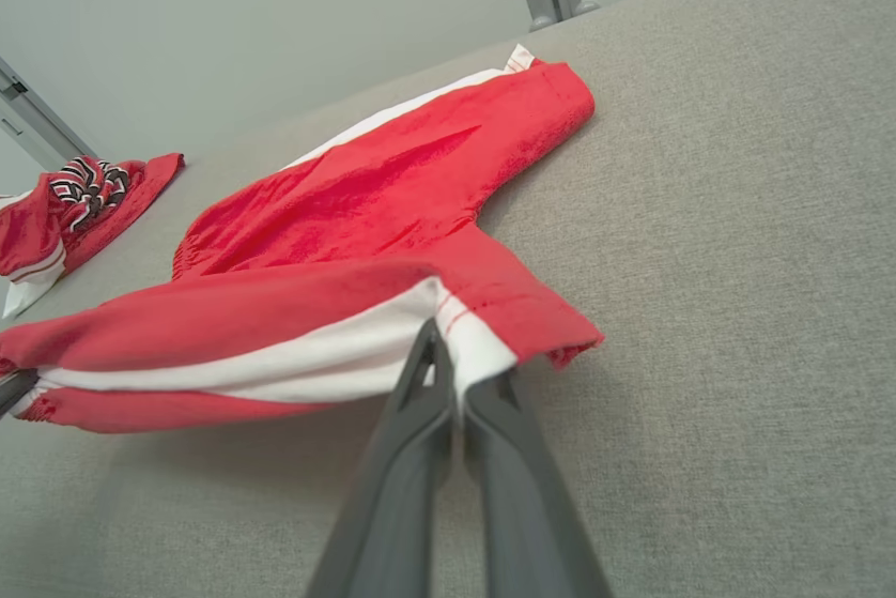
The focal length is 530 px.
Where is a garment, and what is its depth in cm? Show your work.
Position in the image: (42, 229)
Endpoints: (45, 173), (101, 247)
Size in pixels = √((101 − 45)² + (247 − 173)²) = 93 px
Actual size ≈ 9.2 cm
Depth = focal length × actual size / size in pixels = 530 × 9.2 / 93 = 52.4 cm
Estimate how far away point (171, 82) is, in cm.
99.6
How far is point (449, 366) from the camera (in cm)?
9.0
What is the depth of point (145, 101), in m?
1.03
